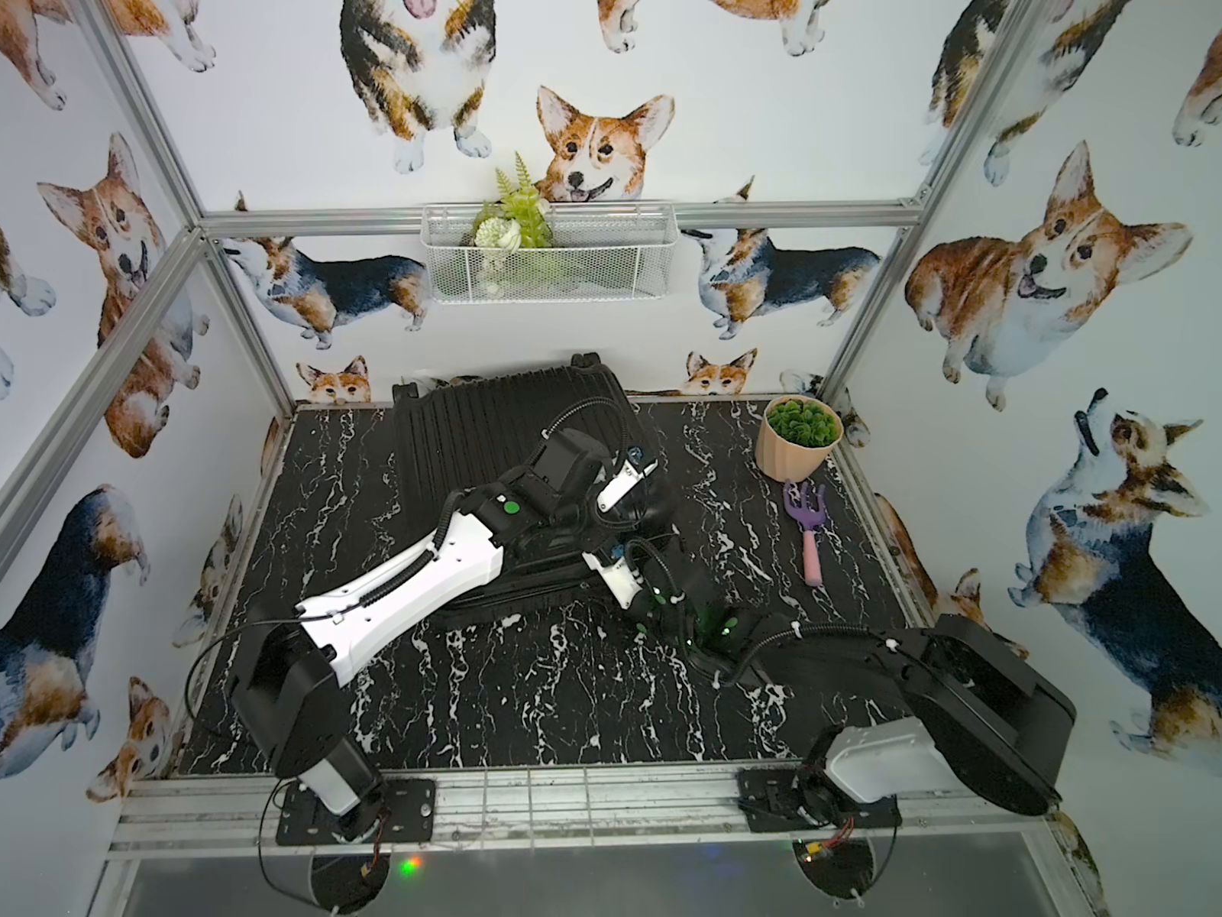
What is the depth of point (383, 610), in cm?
46.7
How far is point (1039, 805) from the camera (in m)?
0.426
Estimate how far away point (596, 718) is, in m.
0.829
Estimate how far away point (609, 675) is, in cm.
86.8
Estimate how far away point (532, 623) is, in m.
0.921
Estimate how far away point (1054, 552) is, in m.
0.749
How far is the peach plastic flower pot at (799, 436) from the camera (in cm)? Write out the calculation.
Actual size ~ 16.0 cm
Endpoints: (799, 393), (799, 479)
Size in the image = 479 - 393 = 86 px
Focal length ~ 570 px
Depth = focal length * actual size / size in the image = 570 * 16.0 / 86 = 106.0 cm
